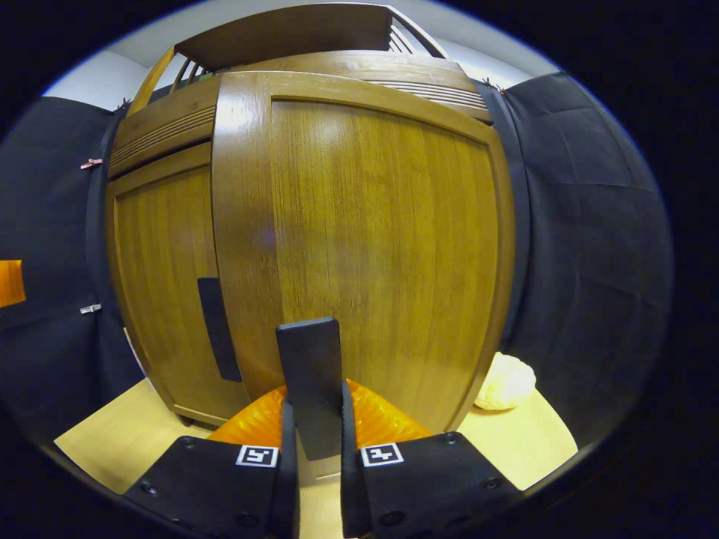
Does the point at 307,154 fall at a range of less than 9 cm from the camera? nope
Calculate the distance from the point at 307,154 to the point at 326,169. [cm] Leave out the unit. 1.5
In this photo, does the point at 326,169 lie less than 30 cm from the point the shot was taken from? yep
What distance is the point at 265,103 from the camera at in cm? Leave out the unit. 9.6
